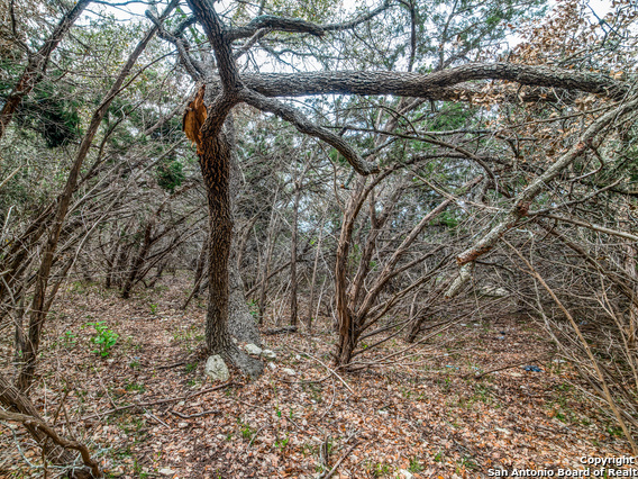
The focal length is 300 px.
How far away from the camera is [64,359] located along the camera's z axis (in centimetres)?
410

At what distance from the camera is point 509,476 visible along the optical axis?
9.89 ft

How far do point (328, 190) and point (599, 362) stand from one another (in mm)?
5249

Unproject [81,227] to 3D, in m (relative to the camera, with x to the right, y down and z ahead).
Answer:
(-3.27, -0.16, 3.97)

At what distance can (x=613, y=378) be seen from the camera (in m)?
3.36

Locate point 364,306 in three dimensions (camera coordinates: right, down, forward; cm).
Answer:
(65, 97, 437)

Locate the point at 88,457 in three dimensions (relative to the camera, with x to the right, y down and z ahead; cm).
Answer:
(-164, 154, 205)

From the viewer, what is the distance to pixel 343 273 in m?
4.21

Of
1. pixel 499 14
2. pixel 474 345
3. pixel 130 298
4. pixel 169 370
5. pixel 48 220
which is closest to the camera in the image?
pixel 48 220

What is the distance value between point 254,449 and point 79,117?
19.0 ft

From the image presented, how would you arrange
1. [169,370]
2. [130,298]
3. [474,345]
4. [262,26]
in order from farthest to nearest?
1. [130,298]
2. [474,345]
3. [169,370]
4. [262,26]

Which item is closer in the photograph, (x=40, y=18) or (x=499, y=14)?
(x=40, y=18)

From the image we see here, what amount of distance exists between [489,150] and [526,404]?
360cm

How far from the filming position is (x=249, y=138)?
8.17m

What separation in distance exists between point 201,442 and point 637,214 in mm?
5210

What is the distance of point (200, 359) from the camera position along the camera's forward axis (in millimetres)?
4378

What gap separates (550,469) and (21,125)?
821 cm

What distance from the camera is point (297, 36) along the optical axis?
527 centimetres

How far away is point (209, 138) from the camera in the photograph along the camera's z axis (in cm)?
283

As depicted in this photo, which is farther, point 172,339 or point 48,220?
point 172,339

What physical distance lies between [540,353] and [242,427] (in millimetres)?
5866

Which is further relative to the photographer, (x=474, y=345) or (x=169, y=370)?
(x=474, y=345)

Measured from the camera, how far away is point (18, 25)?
3.57m
